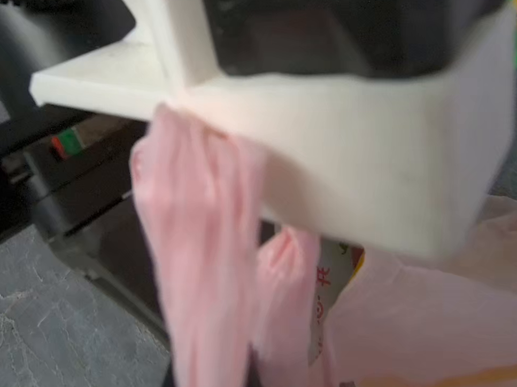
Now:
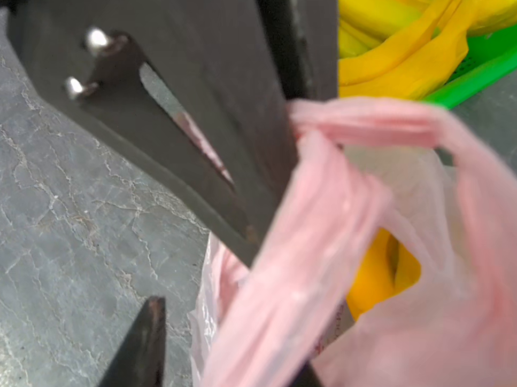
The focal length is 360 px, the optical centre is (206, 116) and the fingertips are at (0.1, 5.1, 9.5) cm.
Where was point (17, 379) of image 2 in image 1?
out of view
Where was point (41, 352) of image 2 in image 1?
out of view
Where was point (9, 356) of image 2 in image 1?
out of view
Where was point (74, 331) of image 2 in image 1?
[98, 377]
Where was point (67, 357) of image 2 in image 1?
out of view
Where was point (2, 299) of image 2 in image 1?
[34, 351]
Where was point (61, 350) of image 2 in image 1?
out of view
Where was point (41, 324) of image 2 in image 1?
[69, 372]
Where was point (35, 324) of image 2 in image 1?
[63, 373]
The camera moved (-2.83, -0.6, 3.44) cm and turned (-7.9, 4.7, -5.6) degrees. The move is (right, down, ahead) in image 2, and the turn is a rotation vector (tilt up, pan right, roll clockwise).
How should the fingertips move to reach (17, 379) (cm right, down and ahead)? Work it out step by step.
Same point in image 1: out of view, so can't triangulate
Estimated depth ≈ 25.1 cm
Right of the camera ≈ -13.2 cm
Down from the camera ≈ 17.2 cm
From the fingertips = (right, down, depth) − fingertips = (-13.2, 17.2, 25.1) − (0.1, 5.1, 9.5) = (-13.3, 12.1, 15.6) cm
Is that point where the fingertips would close? no
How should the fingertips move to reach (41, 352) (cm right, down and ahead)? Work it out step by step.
Same point in image 1: out of view, so can't triangulate
Estimated depth ≈ 26.1 cm
Right of the camera ≈ -12.0 cm
Down from the camera ≈ 16.0 cm
From the fingertips = (right, down, depth) − fingertips = (-12.0, 16.0, 26.1) − (0.1, 5.1, 9.5) = (-12.1, 10.9, 16.6) cm
Is that point where the fingertips would close? no
